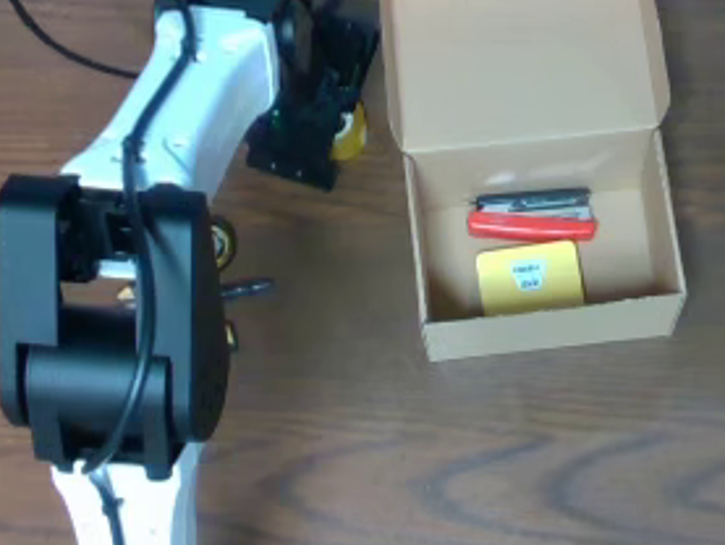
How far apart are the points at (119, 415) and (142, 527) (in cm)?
7.2
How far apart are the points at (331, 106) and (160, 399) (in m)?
0.373
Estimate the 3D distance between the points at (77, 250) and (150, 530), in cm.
14.4
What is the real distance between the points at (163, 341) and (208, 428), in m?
0.063
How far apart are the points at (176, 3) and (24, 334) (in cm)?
23.6
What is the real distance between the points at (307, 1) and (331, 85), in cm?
7.2
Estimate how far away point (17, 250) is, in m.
0.539
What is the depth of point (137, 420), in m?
0.560
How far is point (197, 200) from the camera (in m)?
0.546
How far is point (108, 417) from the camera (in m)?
0.560
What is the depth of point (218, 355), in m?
0.598
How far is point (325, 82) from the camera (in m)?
0.848
